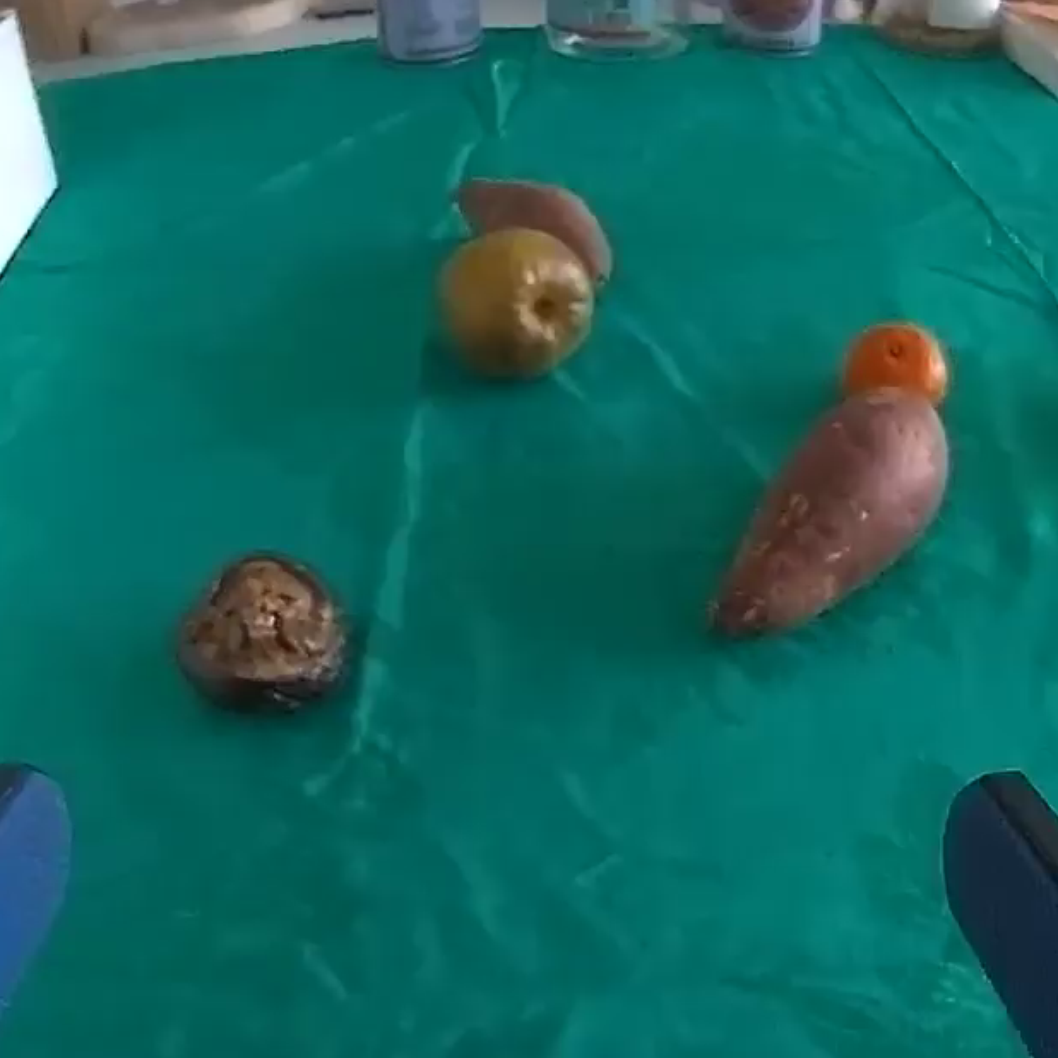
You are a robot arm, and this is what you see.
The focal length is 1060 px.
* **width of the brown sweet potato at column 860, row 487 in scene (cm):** 3.4
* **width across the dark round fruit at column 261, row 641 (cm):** 3.7
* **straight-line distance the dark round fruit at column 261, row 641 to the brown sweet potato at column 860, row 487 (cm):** 14.3
